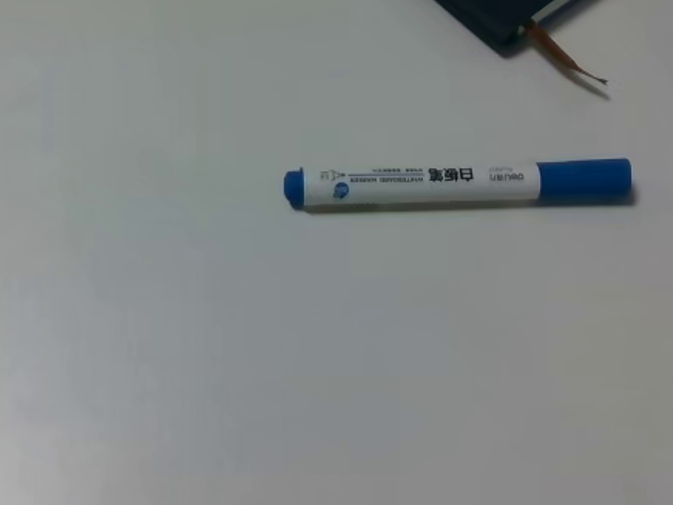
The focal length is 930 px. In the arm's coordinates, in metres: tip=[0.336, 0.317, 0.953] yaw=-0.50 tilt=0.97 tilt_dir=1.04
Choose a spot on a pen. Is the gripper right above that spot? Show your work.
Pen: pixel (565, 183)
Going straight down, the gripper lands: below the image
Error right in the image ≈ 0.131 m
Error up in the image ≈ 0.156 m
Image right, in the arm's axes = (cos(yaw), sin(yaw)) = (cos(-0.50), sin(-0.50)) = (0.878, -0.479)
Image up, in the arm's axes = (-sin(yaw), cos(yaw)) = (0.479, 0.878)
Move = error right × image right + error up × image up = 0.131 × (0.878, -0.479) + 0.156 × (0.479, 0.878) = (0.190, 0.074) m
Target = tip + move = (0.336, 0.317) + (0.190, 0.074) = (0.526, 0.391) m
Distance to move = √(0.190² + 0.074²) = 0.204 m
Lined up (within 0.02 m)? 0.204 ≥ 0.02, so no
